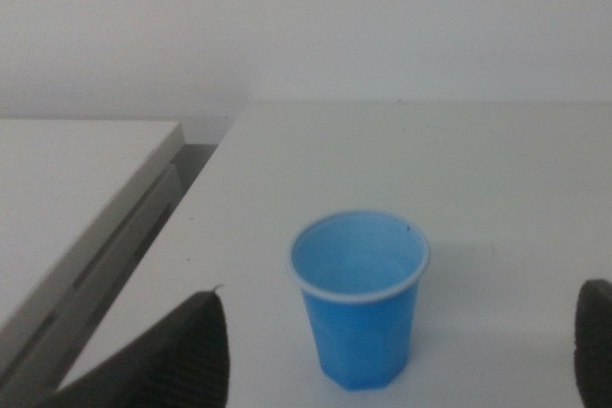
- What's the z-distance of the cup from the camera in cm? No need to be exact.
- 31 centimeters.
- If you measured the cup with a tape, what would you get along its longest side in cm? No need to be exact.
- 9 centimeters.
